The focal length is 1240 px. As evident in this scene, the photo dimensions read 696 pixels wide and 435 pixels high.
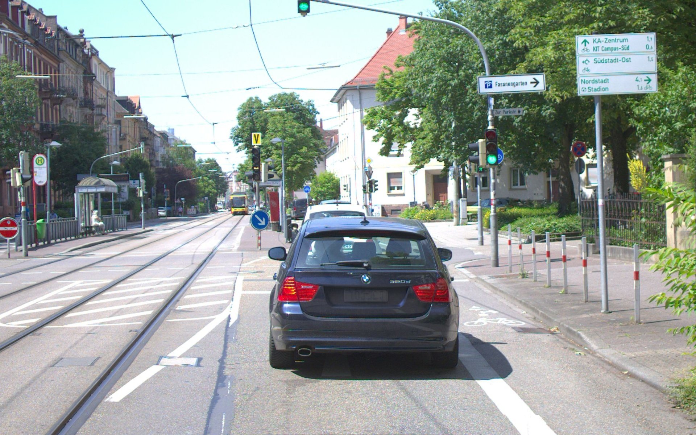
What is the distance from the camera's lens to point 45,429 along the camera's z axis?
8504 millimetres

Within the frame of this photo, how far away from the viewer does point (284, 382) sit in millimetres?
10808

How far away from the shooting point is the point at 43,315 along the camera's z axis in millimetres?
17359

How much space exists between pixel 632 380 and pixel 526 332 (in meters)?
3.88

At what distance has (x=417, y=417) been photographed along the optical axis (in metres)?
9.16

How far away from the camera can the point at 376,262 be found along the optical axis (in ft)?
37.2

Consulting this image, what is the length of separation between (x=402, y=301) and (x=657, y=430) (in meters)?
2.65

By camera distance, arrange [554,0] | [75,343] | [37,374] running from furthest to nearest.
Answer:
1. [554,0]
2. [75,343]
3. [37,374]

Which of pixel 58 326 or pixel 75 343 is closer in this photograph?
pixel 75 343

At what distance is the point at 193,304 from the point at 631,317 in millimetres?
6858

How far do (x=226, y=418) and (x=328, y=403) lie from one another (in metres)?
1.06

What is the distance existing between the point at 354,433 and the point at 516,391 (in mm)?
2510

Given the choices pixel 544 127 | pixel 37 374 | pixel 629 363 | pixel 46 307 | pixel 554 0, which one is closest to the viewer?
pixel 37 374

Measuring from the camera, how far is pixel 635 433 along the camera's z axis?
27.9ft

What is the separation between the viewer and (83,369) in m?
11.6

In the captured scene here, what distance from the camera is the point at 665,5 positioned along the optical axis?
1282 inches

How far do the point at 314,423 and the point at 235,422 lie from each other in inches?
22.0

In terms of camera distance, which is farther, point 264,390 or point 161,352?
point 161,352

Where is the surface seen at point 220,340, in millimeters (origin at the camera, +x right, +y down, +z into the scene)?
(-1428, 1444, 14176)

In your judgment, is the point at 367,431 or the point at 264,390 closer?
the point at 367,431

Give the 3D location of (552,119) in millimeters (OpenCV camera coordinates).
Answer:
(7843, -3534, 47078)

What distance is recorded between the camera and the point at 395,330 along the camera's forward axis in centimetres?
1047

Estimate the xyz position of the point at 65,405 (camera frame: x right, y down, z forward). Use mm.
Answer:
(-2136, 1456, 9452)
